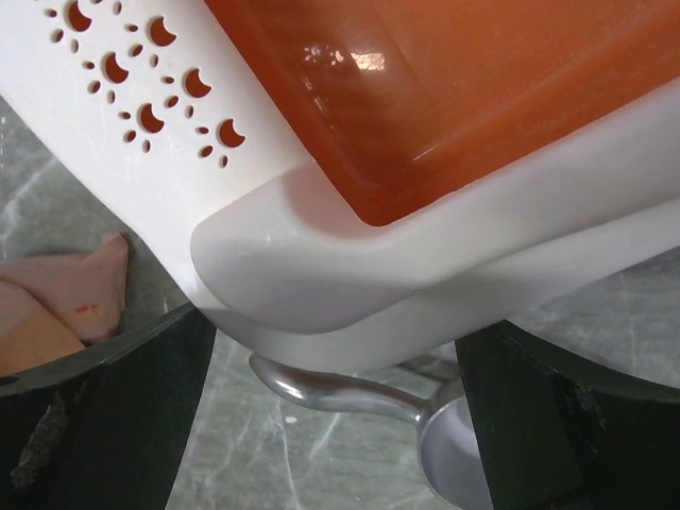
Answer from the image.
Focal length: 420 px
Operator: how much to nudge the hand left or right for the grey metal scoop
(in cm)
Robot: Right by 6.2cm.
